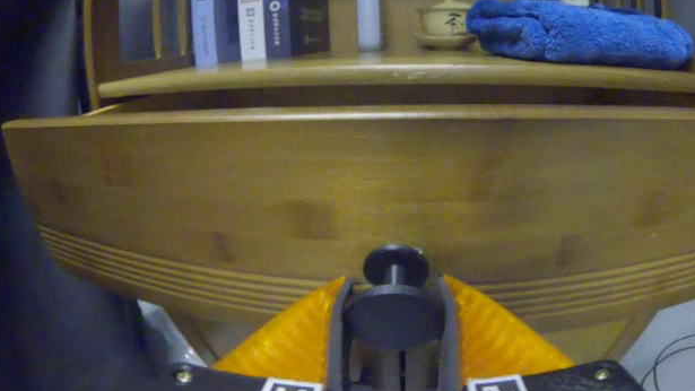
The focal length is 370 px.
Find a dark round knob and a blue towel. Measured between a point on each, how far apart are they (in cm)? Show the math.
Dark round knob: at (397, 266), depth ≈ 13.9 cm
Blue towel: at (528, 28), depth ≈ 25.2 cm
Offset in the image plane ≈ 18.3 cm
Depth offset = 25.2 − 13.9 = 11.3 cm
Straight-line distance = √(offset in the image plane² + depth offset²) = √(18.3² + 11.3²) = 21.5 cm
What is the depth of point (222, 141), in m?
0.136
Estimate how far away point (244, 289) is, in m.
0.153
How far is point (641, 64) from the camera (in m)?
0.248
